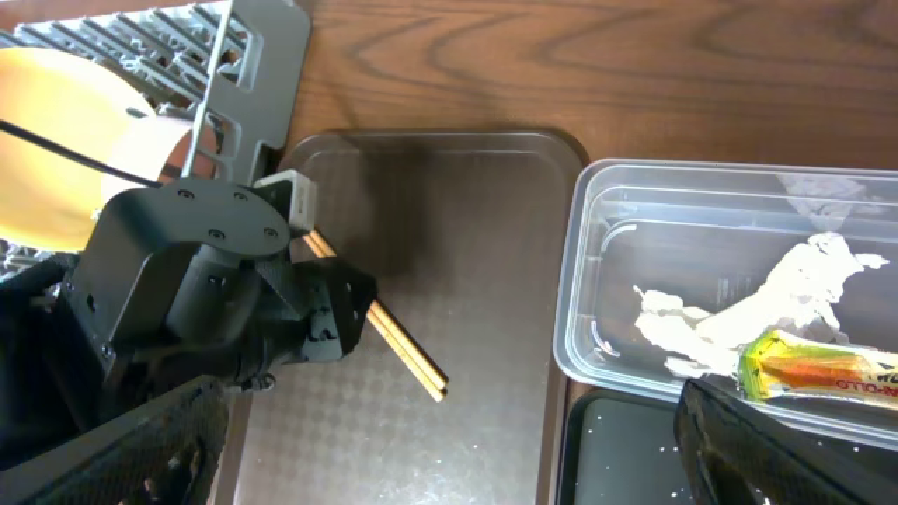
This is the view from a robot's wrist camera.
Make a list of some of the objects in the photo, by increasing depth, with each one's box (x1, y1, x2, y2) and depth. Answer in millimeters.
- yellow snack wrapper: [738, 330, 898, 410]; 279 mm
- crumpled white tissue: [634, 233, 888, 377]; 290 mm
- dark gray tray: [557, 390, 898, 505]; 326 mm
- clear plastic bin: [554, 160, 898, 450]; 335 mm
- dark gray tray: [226, 132, 582, 504]; 397 mm
- yellow plate: [0, 48, 154, 251]; 413 mm
- gray dish rack: [0, 0, 311, 282]; 422 mm

